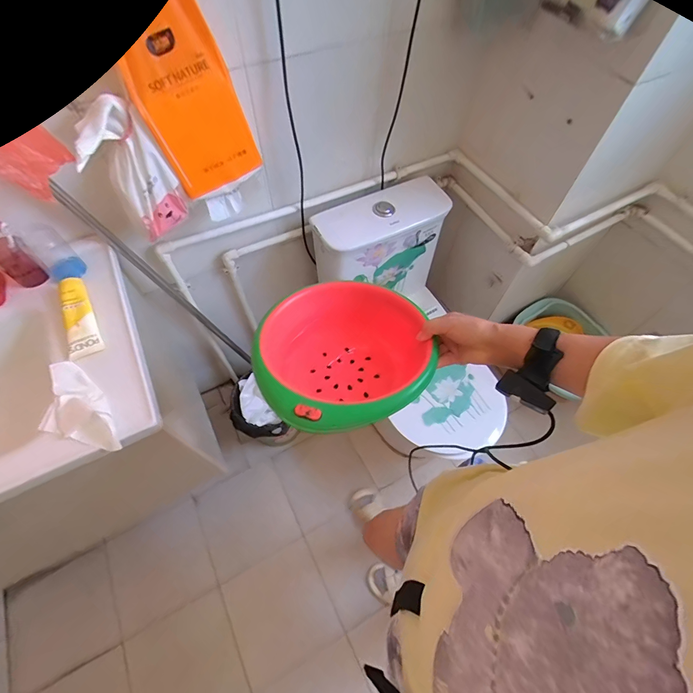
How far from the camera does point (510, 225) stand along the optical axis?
3.358 feet

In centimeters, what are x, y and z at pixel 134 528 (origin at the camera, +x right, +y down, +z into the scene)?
(-71.9, 61.7, 120.6)

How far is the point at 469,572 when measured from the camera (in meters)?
0.30

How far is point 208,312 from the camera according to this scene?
1.10 metres

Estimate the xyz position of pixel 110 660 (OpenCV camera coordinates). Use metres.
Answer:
(-0.706, 0.940, 1.065)

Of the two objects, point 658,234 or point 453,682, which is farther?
point 658,234

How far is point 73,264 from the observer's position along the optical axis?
29.06 inches

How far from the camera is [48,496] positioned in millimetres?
1122

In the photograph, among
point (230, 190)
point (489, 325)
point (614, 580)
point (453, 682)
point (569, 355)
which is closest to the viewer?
point (614, 580)

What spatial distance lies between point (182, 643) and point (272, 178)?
138.4 centimetres

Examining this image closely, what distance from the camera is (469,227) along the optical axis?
1.16m

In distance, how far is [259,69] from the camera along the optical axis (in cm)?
68.9

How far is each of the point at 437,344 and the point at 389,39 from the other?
2.259 feet

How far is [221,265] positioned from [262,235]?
0.14 meters

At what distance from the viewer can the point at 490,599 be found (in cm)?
25.0

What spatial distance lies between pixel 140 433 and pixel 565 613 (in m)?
0.58

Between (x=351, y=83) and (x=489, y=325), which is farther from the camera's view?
(x=351, y=83)

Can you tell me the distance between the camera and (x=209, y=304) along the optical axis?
108.4cm

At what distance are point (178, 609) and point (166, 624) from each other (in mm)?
47

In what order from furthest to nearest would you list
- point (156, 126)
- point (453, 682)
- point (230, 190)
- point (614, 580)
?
point (230, 190) → point (156, 126) → point (453, 682) → point (614, 580)

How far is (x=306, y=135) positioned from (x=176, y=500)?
1312 millimetres

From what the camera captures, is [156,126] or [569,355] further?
[156,126]

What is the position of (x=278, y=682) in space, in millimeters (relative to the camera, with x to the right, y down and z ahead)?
(-203, 1000, 1061)
